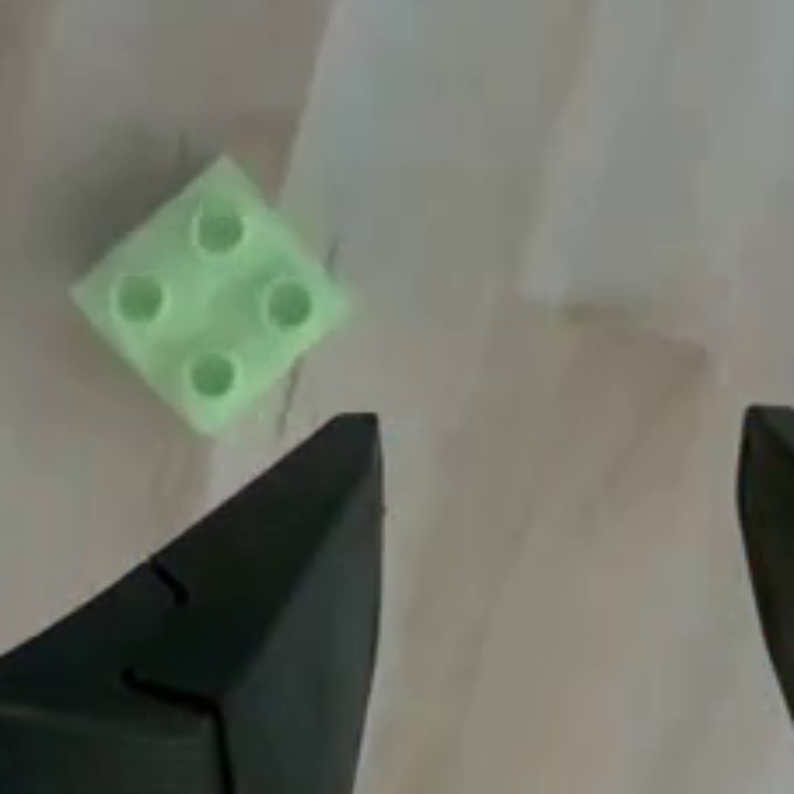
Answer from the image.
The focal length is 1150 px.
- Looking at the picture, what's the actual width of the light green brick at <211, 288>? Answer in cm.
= 3.3
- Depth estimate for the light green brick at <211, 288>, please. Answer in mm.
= 179
